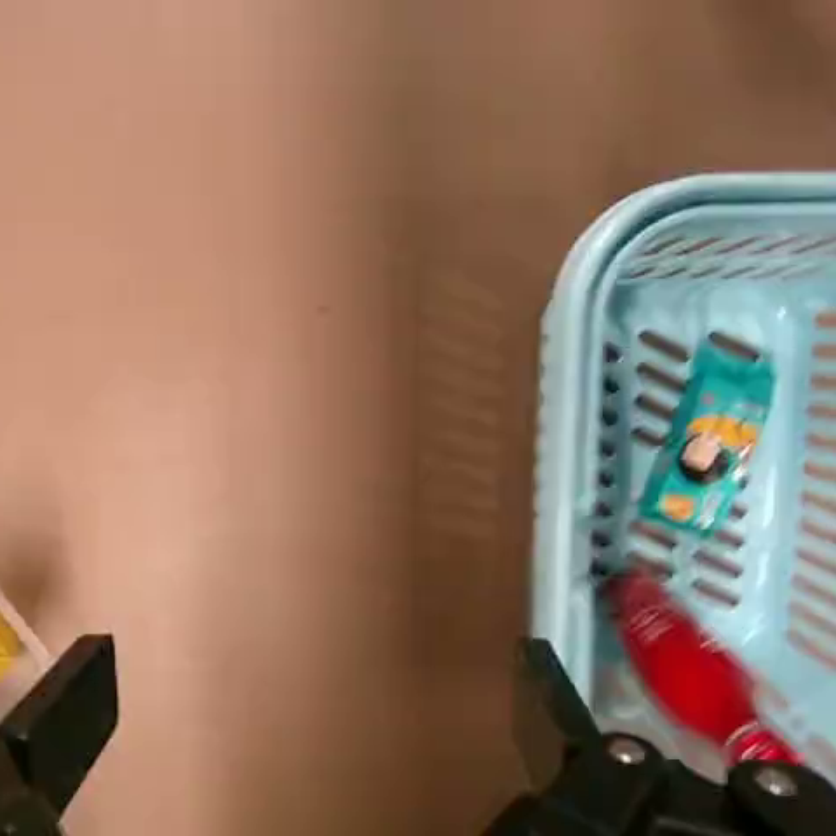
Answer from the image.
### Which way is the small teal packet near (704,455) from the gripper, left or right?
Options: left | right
right

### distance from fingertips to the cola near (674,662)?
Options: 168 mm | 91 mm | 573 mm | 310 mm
310 mm

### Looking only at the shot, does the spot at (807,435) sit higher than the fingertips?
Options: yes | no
yes

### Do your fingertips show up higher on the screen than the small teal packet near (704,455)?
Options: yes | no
no

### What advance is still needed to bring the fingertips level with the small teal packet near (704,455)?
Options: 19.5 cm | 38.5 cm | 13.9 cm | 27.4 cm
27.4 cm

